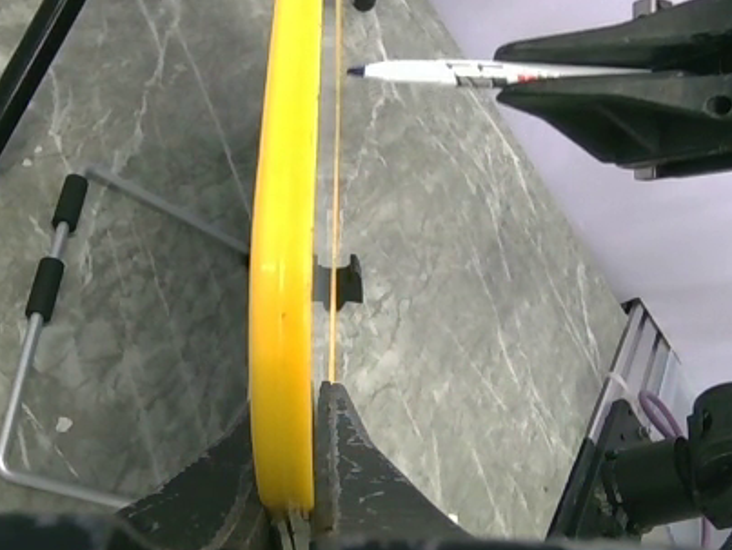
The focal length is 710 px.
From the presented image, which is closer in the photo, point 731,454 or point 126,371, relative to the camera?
point 126,371

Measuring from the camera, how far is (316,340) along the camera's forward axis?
1.282 ft

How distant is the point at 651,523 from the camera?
54.9 centimetres

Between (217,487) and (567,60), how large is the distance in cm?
24.3

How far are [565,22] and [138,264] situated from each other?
55.9 cm

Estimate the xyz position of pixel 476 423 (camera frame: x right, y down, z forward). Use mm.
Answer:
(75, 102, 484)

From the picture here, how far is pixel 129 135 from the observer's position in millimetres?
367

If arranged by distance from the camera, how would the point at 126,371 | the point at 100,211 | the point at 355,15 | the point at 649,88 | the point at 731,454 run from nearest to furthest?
the point at 649,88 < the point at 126,371 < the point at 100,211 < the point at 731,454 < the point at 355,15

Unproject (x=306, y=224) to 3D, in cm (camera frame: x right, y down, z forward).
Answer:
(-0.7, -0.5, 7.7)

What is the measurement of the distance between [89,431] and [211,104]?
219mm

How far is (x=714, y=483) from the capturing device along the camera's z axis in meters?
0.49

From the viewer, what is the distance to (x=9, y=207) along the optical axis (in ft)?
0.99

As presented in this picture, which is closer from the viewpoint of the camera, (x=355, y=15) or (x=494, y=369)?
(x=494, y=369)

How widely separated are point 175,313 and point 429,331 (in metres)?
0.20

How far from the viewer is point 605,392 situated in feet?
2.13

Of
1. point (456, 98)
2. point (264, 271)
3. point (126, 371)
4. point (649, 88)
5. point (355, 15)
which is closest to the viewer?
point (264, 271)

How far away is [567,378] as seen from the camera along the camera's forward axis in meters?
0.61

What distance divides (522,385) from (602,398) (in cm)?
13.5

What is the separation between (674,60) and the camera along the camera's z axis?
0.29 meters

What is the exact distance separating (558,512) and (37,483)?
378 millimetres

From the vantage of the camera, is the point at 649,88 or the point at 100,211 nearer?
the point at 649,88

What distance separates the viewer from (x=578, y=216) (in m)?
0.79

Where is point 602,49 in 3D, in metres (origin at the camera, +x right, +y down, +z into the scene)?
(0.089, -0.085, 0.277)
